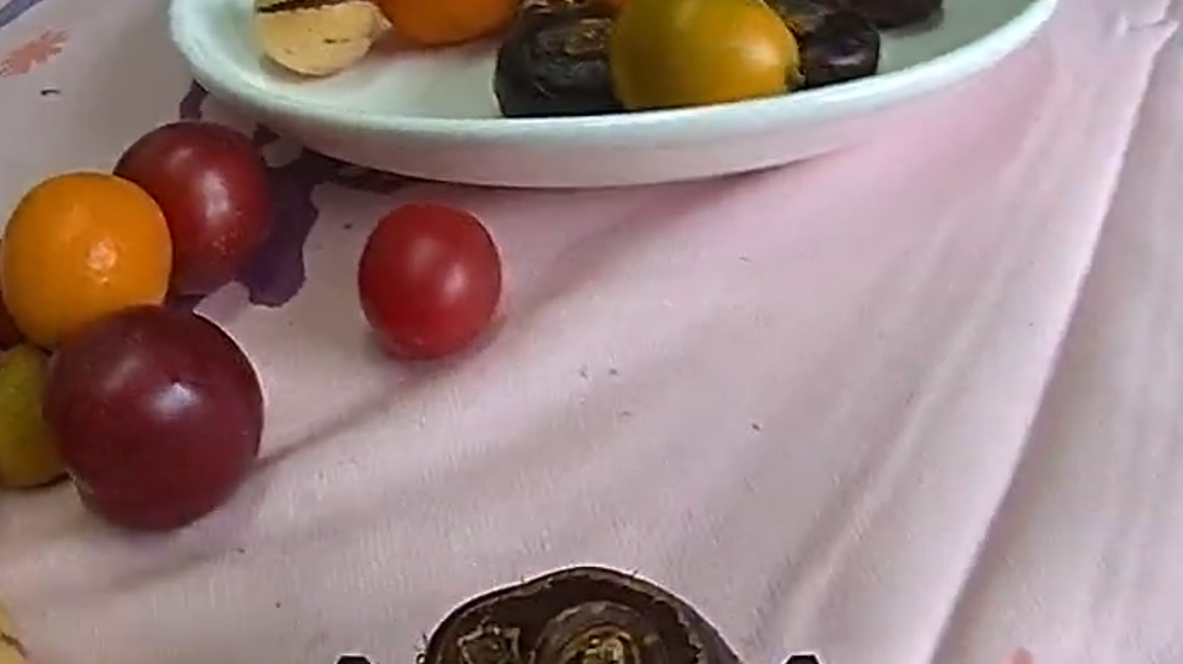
Q: To bring the orange-yellow fruit at (86, 246) to the tomato at (427, 268), is the motion to the right or to the left in the image?
A: right
Q: Check this for me: is the tomato at (427, 268) narrower than 4 cm? (yes/no)
A: yes
